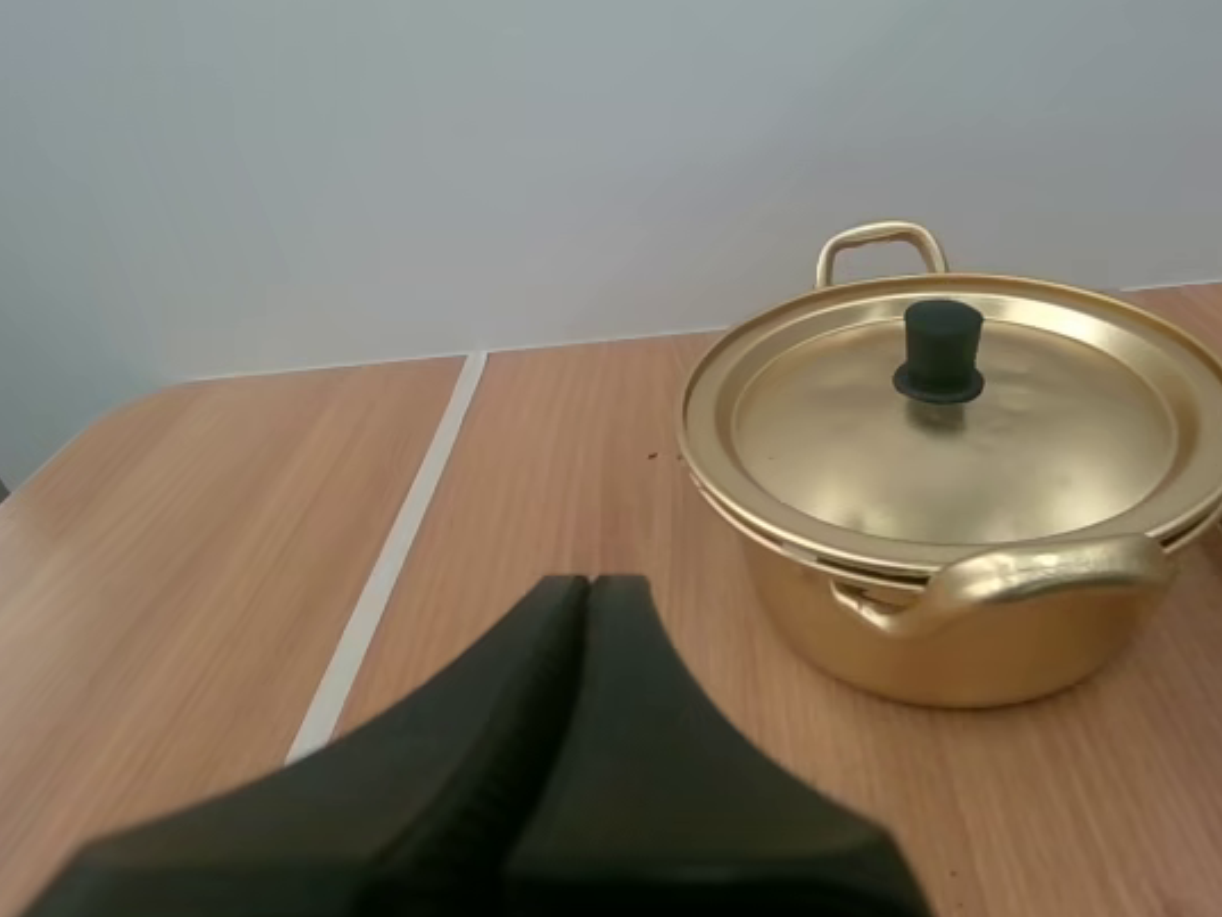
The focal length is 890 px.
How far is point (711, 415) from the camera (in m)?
0.288
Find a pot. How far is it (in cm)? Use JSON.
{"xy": [961, 467], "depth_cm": 24.6}
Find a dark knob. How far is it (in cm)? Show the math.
Location: (936, 372)
Endpoints: (938, 301), (938, 403)
Size in pixels = 403 - 301 = 102 px
Real size ≈ 3.1 cm
Distance = focal length · real size / size in pixels = 890 · 3.1 / 102 = 27.0 cm
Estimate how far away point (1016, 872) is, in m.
0.222
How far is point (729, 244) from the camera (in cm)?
47.4
